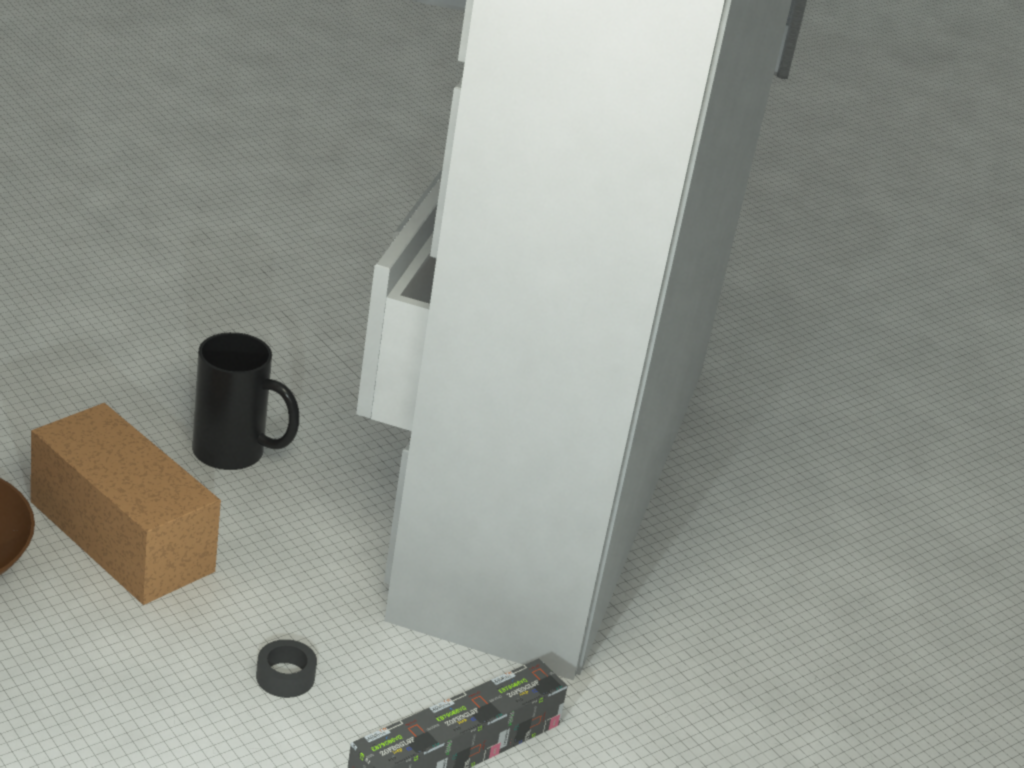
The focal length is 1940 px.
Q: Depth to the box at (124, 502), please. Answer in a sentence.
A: The box at (124, 502) has a depth from the camera of 1.57 meters.
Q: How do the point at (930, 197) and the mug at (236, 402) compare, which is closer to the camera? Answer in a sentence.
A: Comparing the point at (930, 197) and the mug at (236, 402), the smaller distance from the camera belongs to the mug at (236, 402).
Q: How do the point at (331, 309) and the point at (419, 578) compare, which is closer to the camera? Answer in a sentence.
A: Of the point at (331, 309) and the point at (419, 578), the lower depth value goes to the point at (419, 578).
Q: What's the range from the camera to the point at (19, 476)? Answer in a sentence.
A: The picture puts the point at (19, 476) at a depth of 1.71 meters.
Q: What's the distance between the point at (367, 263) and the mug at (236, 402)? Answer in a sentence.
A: As the crow flies, the point at (367, 263) to the mug at (236, 402) is 0.41 meters.
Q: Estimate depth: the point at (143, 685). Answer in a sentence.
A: As far as I can tell, the point at (143, 685) is 1.52 meters from the camera.
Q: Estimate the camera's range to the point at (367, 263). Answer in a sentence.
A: The point at (367, 263) appears at a camera distance of 2.09 meters.
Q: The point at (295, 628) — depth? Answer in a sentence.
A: Relative to the camera, the point at (295, 628) sits at a depth of 1.60 meters.
